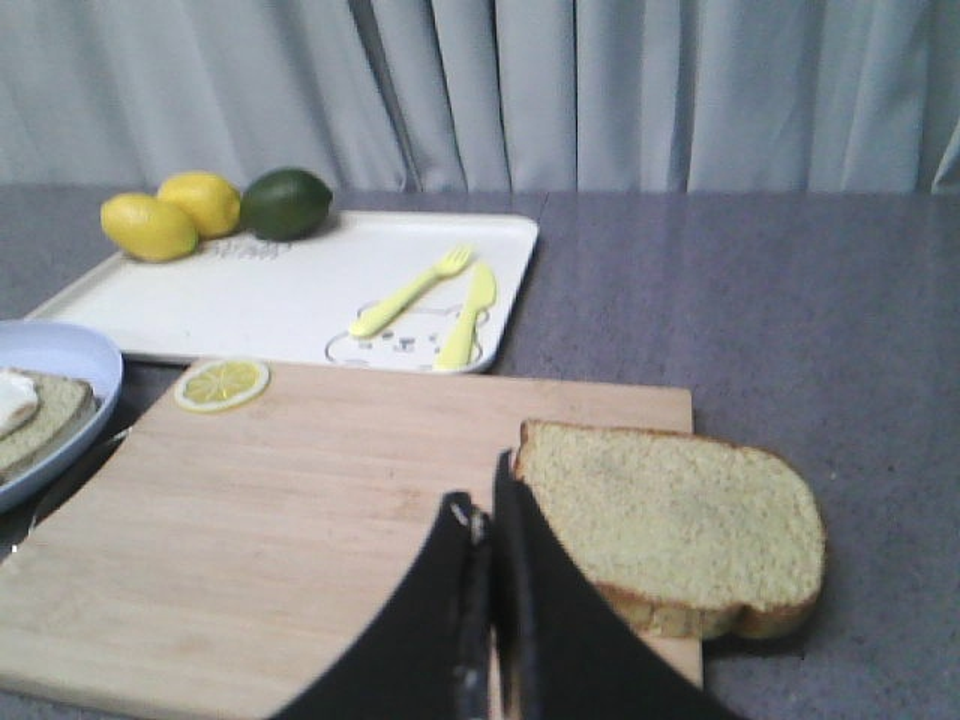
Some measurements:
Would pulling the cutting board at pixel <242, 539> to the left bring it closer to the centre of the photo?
No.

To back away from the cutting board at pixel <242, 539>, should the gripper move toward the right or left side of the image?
Right.

